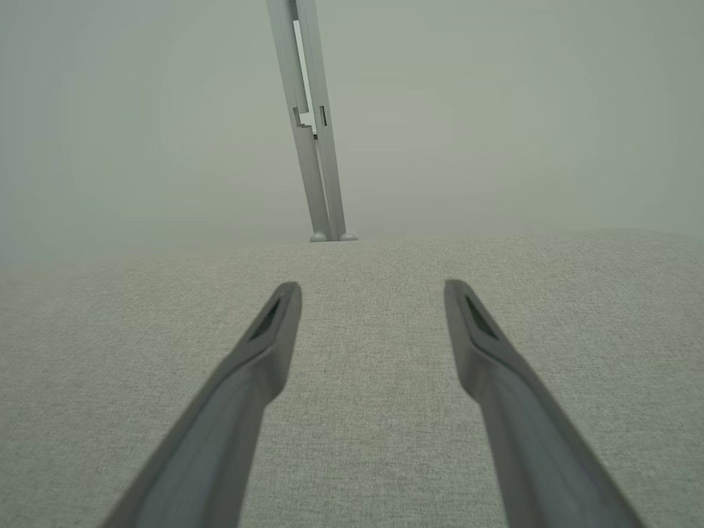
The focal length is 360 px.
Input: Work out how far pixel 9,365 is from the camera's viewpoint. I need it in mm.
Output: about 330 millimetres
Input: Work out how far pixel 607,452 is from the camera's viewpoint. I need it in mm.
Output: about 203 millimetres
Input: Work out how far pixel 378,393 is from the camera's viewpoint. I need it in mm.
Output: about 256 millimetres
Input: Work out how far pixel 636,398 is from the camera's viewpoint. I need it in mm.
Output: about 228 millimetres
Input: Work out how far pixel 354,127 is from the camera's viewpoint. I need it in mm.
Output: about 684 millimetres
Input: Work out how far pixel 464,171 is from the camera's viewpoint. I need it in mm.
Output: about 697 millimetres
